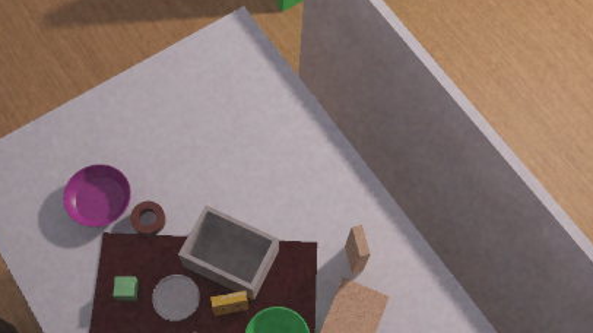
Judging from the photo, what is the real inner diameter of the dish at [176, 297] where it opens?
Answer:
roughly 8 centimetres
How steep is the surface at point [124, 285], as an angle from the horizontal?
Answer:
roughly 0 degrees
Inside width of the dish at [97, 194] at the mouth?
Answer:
roughly 11 centimetres
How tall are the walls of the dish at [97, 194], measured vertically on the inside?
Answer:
roughly 2 centimetres
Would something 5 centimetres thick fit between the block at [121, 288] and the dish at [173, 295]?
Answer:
no
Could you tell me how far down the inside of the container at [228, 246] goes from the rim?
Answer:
roughly 7 centimetres
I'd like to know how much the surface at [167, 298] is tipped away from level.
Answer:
roughly 0 degrees
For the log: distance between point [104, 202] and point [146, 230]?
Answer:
roughly 10 centimetres
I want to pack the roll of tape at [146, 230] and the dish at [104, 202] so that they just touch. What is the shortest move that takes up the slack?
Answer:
roughly 1 centimetre
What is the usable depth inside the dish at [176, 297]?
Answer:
roughly 1 centimetre
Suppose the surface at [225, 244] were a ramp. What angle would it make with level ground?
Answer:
roughly 0 degrees
